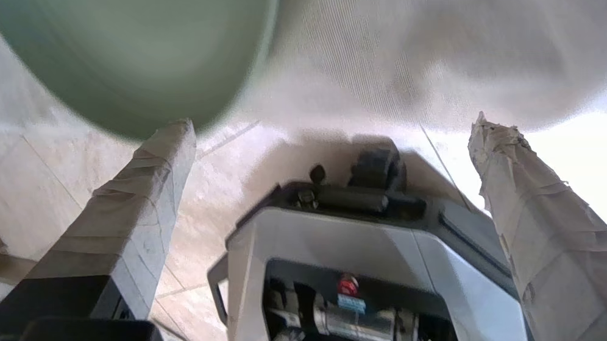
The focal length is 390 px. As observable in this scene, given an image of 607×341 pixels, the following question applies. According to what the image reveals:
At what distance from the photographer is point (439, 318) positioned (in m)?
0.536

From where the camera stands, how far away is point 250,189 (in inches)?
34.00

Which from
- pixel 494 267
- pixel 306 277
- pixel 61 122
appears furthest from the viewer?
pixel 306 277

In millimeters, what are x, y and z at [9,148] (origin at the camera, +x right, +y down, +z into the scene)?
(-916, -68, 1221)

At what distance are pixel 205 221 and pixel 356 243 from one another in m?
0.559

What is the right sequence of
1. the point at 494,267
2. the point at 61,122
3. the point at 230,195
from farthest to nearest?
the point at 230,195 → the point at 494,267 → the point at 61,122

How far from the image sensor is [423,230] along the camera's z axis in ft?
1.523

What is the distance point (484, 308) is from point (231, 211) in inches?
23.26

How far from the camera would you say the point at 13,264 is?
1421 millimetres

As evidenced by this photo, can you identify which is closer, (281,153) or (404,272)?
(404,272)

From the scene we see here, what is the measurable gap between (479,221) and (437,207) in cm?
10.4

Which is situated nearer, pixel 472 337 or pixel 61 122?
pixel 61 122

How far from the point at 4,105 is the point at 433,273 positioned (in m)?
0.462

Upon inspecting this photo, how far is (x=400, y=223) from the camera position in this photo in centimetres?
48.0

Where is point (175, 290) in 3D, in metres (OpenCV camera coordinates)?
(-0.379, 0.353, 1.181)

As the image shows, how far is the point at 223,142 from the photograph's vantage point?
83.3cm

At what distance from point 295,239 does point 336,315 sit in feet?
0.472

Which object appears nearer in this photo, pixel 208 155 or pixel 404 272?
pixel 404 272

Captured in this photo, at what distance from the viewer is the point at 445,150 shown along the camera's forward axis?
25.95 inches

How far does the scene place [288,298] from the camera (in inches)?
25.42

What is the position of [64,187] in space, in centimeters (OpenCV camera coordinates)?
(-71.7, 5.0, 118.2)

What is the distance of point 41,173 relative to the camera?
1.205 metres

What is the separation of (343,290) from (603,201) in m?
0.424
